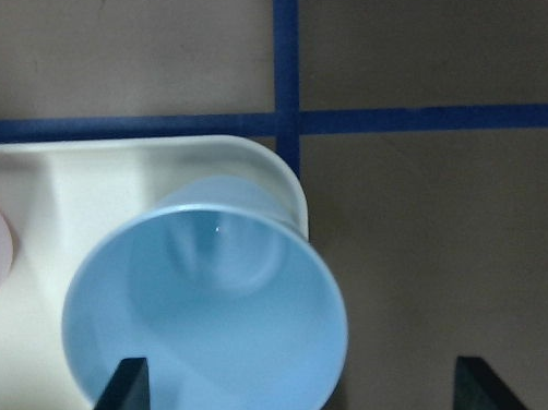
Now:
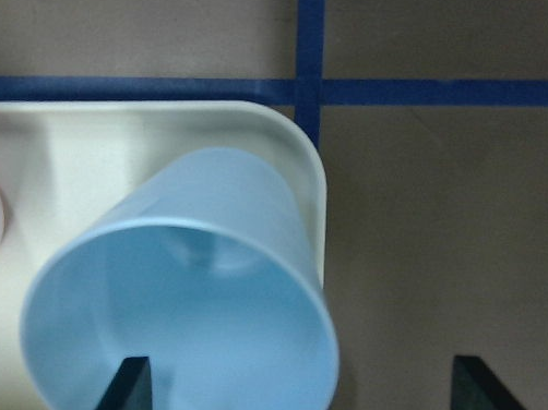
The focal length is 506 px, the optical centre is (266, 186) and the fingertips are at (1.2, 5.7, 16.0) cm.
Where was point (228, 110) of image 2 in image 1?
[214, 143]
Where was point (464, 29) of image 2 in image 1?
[429, 62]
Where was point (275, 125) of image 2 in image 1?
[257, 155]
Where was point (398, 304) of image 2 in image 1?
[387, 314]
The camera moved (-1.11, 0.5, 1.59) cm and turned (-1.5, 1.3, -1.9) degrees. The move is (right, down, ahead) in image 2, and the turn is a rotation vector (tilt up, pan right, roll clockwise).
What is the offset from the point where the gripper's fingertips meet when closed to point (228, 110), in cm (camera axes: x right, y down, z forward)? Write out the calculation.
In image 1: (214, 143)
Lens distortion: small
With the camera's turn undone = (214, 143) rotated by (1.5, -1.3, 1.9) degrees = (204, 128)
Shift in x = 204 - 228 = -24 px
Pixels from centre = 204 - 266 = -62 px
Depth = (focal length * move right - pixels from centre * move ahead) / shift = (506 * (-1.11) - (-62) * 1.59) / (-24) = (-561.66 - (-98.58)) / (-24) = -463.08 / (-24) = 19.3 cm
Right of the camera = (x - centre x) * depth / focal length = (228 - 266) * 19.3 / 506 = -1.4 cm
Down from the camera = (y - centre y) * depth / focal length = (110 - 186) * 19.3 / 506 = -2.9 cm
From the fingertips = (right, down, depth) - fingertips = (-1.4, -2.9, 19.3) - (1.2, 5.7, 16.0) = (-2.6, -8.6, 3.3) cm
If I closed now, would that point be between the fingertips? no
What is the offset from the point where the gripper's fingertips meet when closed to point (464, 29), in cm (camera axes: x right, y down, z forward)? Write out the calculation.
In image 1: (429, 62)
Lens distortion: small
With the camera's turn undone = (429, 62) rotated by (1.5, -1.3, 1.9) degrees = (422, 54)
Shift in x = 422 - 464 = -42 px
Pixels from centre = 422 - 266 = 156 px
Depth = (focal length * move right - pixels from centre * move ahead) / shift = (506 * (-1.11) - 156 * 1.59) / (-42) = (-561.66 - 248.04) / (-42) = -809.7 / (-42) = 19.3 cm
Right of the camera = (x - centre x) * depth / focal length = (464 - 266) * 19.3 / 506 = 7.6 cm
Down from the camera = (y - centre y) * depth / focal length = (29 - 186) * 19.3 / 506 = -6.0 cm
From the fingertips = (right, down, depth) - fingertips = (7.6, -6.0, 19.3) - (1.2, 5.7, 16.0) = (6.4, -11.7, 3.3) cm
If I closed now, would that point be between the fingertips? no
